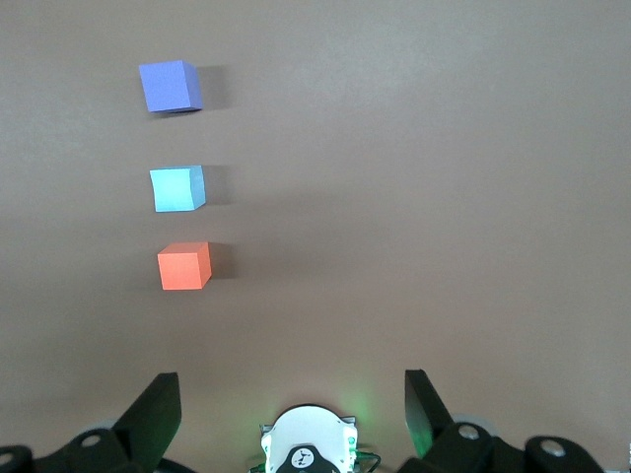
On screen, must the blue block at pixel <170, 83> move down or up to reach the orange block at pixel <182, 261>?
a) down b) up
a)
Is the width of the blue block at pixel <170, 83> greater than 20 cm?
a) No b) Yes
a)
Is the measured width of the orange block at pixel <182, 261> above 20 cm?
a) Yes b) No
b)
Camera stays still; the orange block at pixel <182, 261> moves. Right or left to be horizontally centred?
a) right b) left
a)
